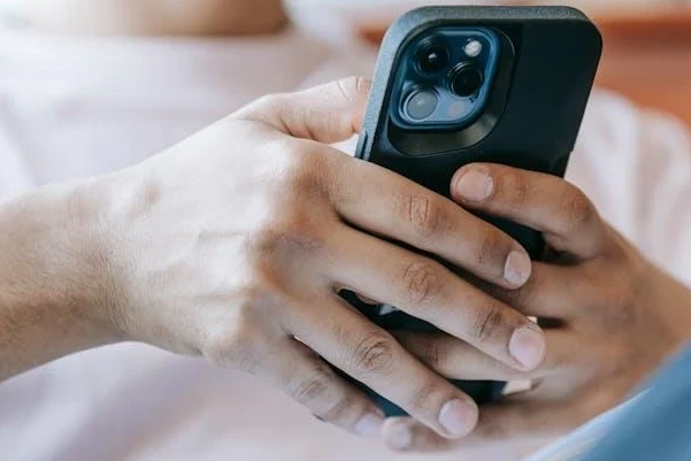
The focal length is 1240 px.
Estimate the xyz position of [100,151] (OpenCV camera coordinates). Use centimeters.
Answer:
(-16, -5, 81)

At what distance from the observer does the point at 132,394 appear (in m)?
0.73

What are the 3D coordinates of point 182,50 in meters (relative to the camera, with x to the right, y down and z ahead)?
(-0.11, -0.12, 0.85)

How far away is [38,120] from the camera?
0.81 meters

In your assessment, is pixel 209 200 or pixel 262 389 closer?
pixel 209 200

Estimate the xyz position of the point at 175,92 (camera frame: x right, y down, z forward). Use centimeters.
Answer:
(-11, -9, 83)

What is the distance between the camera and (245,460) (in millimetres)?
736

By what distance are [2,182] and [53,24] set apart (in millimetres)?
180

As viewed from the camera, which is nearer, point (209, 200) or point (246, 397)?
point (209, 200)

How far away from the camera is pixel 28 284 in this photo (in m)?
0.59

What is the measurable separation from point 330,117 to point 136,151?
278mm

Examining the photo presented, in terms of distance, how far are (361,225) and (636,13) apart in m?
0.92

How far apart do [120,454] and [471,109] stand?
338mm

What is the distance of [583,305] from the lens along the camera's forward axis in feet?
2.02

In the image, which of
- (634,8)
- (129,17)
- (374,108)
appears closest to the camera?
(374,108)

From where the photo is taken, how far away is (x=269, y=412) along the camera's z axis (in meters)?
0.75

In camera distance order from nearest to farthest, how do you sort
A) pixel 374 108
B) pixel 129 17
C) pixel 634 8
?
pixel 374 108
pixel 129 17
pixel 634 8

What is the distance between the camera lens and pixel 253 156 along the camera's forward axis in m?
0.54

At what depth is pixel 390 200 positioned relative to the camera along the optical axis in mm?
516

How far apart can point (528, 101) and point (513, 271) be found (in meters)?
0.08

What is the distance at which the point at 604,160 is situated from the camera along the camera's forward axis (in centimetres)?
96

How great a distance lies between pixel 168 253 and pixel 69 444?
22 cm

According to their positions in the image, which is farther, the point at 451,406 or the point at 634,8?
the point at 634,8
